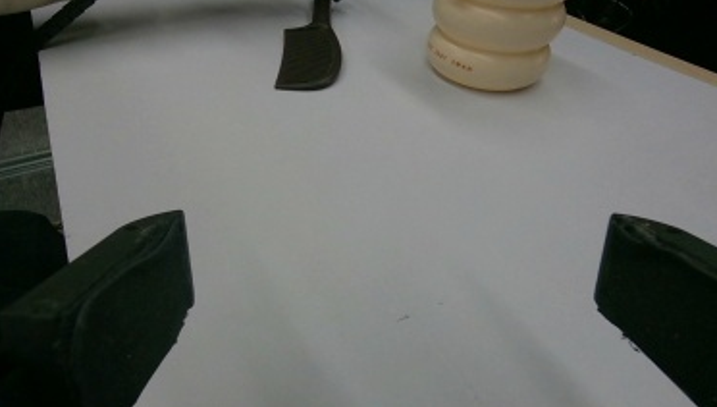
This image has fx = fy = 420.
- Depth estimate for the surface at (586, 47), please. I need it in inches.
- approximately 16.7 inches
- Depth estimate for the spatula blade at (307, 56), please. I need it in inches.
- approximately 14.1 inches
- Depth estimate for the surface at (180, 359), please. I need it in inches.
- approximately 6.4 inches
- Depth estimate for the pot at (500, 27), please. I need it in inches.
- approximately 11.8 inches
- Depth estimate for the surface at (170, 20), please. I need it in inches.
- approximately 16.7 inches
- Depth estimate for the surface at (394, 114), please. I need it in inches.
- approximately 12.1 inches
